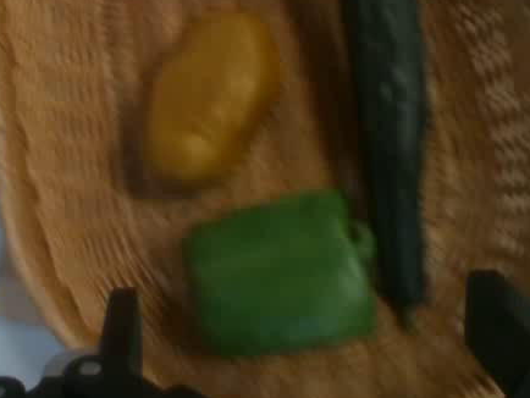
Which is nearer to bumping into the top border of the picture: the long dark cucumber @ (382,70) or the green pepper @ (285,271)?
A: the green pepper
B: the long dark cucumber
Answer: B
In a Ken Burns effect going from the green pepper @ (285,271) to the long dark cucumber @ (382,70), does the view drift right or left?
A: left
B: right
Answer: B
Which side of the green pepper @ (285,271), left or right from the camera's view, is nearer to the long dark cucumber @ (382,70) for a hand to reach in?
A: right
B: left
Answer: A
